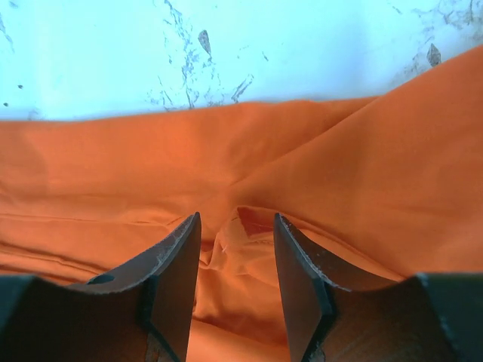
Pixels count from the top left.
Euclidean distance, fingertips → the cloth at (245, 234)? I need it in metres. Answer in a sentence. The gap is 0.015 metres.
